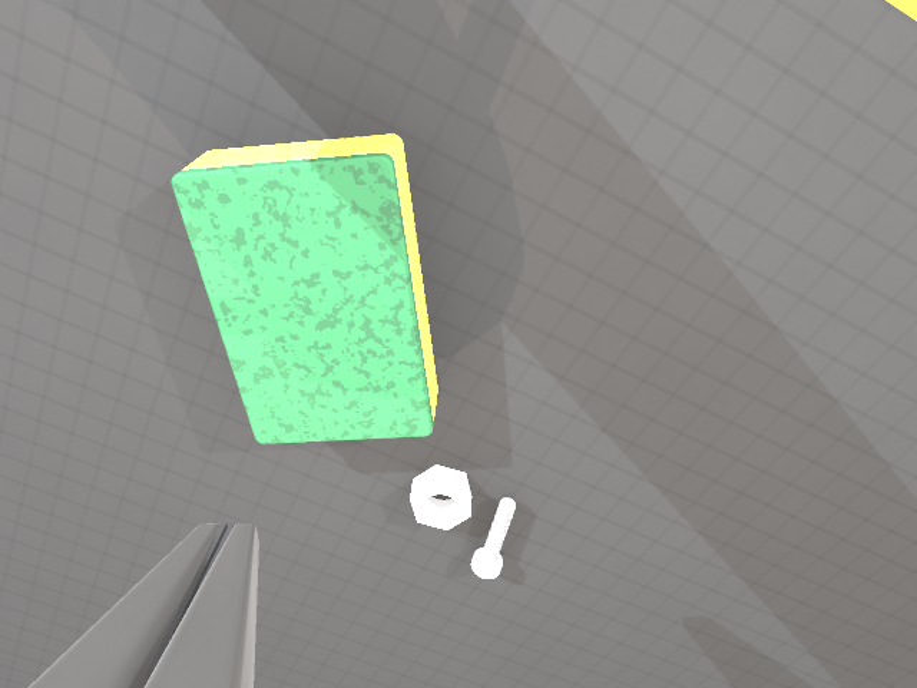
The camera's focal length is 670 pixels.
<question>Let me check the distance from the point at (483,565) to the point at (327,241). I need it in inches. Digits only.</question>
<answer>7.3</answer>
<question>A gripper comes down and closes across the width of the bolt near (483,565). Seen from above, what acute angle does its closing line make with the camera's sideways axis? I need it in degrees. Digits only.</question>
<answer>8</answer>
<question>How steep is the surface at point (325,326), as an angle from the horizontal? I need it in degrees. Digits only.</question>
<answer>0</answer>
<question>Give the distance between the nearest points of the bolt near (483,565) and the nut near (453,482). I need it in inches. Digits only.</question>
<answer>0.5</answer>
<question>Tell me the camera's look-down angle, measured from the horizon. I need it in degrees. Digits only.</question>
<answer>59</answer>
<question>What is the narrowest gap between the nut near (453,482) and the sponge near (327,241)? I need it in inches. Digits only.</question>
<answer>1.6</answer>
